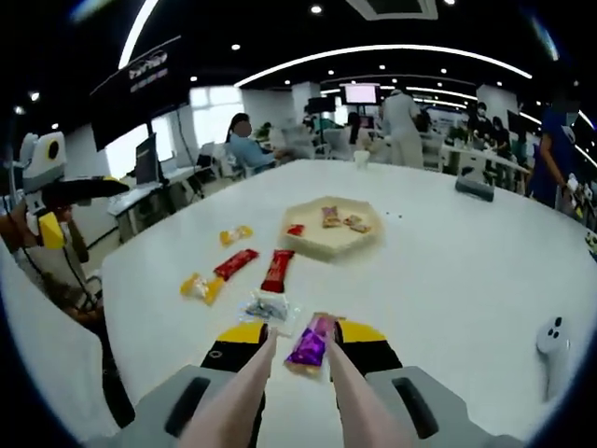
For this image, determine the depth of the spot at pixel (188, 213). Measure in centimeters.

62.7

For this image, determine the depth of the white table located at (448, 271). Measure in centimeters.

25.7

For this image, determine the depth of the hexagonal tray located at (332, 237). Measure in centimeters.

38.2

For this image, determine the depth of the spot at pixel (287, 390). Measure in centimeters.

15.1

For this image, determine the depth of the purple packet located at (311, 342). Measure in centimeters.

18.4

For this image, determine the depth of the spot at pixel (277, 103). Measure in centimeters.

537.4

